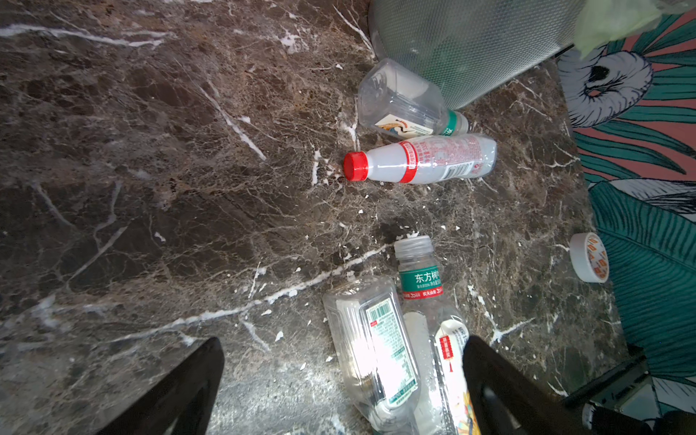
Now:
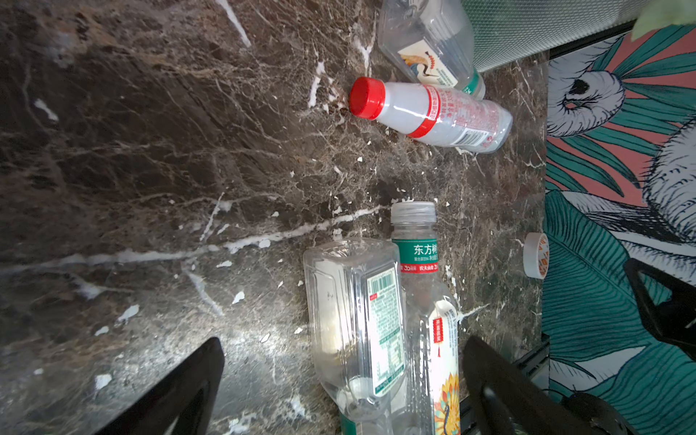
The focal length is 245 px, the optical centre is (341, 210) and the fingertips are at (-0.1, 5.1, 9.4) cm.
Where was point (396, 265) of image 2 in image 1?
[392, 295]
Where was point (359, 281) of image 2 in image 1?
[358, 312]
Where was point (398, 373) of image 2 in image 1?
[409, 386]
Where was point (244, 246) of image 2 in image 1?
[279, 297]
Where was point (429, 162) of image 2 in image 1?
[429, 196]
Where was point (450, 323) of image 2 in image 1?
[459, 340]
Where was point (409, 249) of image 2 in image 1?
[411, 279]
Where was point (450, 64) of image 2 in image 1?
[420, 121]
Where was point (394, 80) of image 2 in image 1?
[379, 142]
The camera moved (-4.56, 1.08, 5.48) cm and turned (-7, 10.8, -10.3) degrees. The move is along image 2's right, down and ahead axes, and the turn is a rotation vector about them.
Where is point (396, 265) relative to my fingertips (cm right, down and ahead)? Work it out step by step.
Match in image 1: (392, 295)
Lens distortion: small
Without the rotation = (392, 295) rotated by (7, -10.8, 10.3) degrees = (332, 265)
Disparity in x = 332 − 396 = -64 px
Pixels from centre = 332 − 341 = -9 px
Depth = (focal length × move right − pixels from centre × move ahead) ÷ disparity = (245 × (-4.56) − (-9) × 5.48) ÷ (-64) = (-1117.2 − (-49.32)) ÷ (-64) = -1067.88 ÷ (-64) = 16.7 cm
Right of the camera ≈ 3.8 cm
Down from the camera ≈ 3.5 cm
From the fingertips = (right, down, depth) − fingertips = (3.8, 3.5, 16.7) − (-0.1, 5.1, 9.4) = (3.9, -1.6, 7.3) cm
Between the fingers? no
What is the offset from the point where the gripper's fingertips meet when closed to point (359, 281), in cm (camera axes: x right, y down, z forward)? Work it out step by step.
Match in image 1: (358, 312)
Lens distortion: small
Without the rotation = (358, 312) rotated by (7, -10.8, 10.3) degrees = (297, 277)
Disparity in x = 297 − 359 = -62 px
Pixels from centre = 297 − 341 = -44 px
Depth = (focal length × move right − pixels from centre × move ahead) ÷ disparity = (245 × (-4.56) − (-44) × 5.48) ÷ (-62) = (-1117.2 − (-241.12)) ÷ (-62) = -876.08 ÷ (-62) = 14.1 cm
Right of the camera ≈ 1.1 cm
Down from the camera ≈ 3.9 cm
From the fingertips = (right, down, depth) − fingertips = (1.1, 3.9, 14.1) − (-0.1, 5.1, 9.4) = (1.2, -1.2, 4.7) cm
Between the fingers? no
